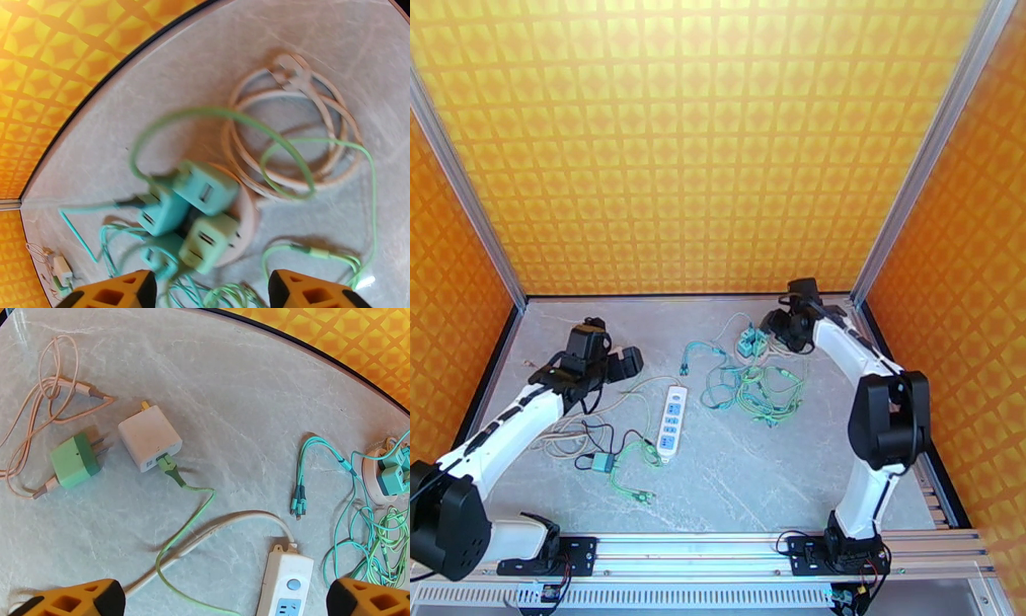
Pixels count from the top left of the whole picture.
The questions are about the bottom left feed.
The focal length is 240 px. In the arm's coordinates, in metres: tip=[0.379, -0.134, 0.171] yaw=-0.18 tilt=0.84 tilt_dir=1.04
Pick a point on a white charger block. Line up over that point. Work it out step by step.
White charger block: at (147, 438)
Where the gripper would land: (167, 561)
Error right in the picture ≈ -0.030 m
Error up in the picture ≈ 0.119 m
Picture right, in the arm's axes = (cos(yaw), sin(yaw)) = (cos(-0.18), sin(-0.18)) = (0.984, -0.179)
Picture up, in the arm's axes = (-sin(yaw), cos(yaw)) = (0.179, 0.984)
Move = error right × picture right + error up × picture up = -0.030 × (0.984, -0.179) + 0.119 × (0.179, 0.984) = (-0.008, 0.122) m
Goal = tip + move = (0.379, -0.134) + (-0.008, 0.122) = (0.371, -0.012) m
Length of the move = √((-0.008)² + 0.122²) = 0.122 m
Lined up to begin with (within 0.02 m)? 0.122 ≥ 0.02, so no
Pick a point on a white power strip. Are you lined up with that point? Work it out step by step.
White power strip: at (286, 578)
Where the gripper would land: (167, 561)
Error right in the picture ≈ 0.123 m
Error up in the picture ≈ -0.022 m
Picture right, in the arm's axes = (cos(yaw), sin(yaw)) = (cos(-0.18), sin(-0.18)) = (0.984, -0.179)
Picture up, in the arm's axes = (-sin(yaw), cos(yaw)) = (0.179, 0.984)
Move = error right × picture right + error up × picture up = 0.123 × (0.984, -0.179) + (-0.022) × (0.179, 0.984) = (0.117, -0.044) m
Goal = tip + move = (0.379, -0.134) + (0.117, -0.044) = (0.496, -0.178) m
Length of the move = √(0.117² + (-0.044)²) = 0.125 m
Lined up (within 0.02 m)? 0.125 ≥ 0.02, so no
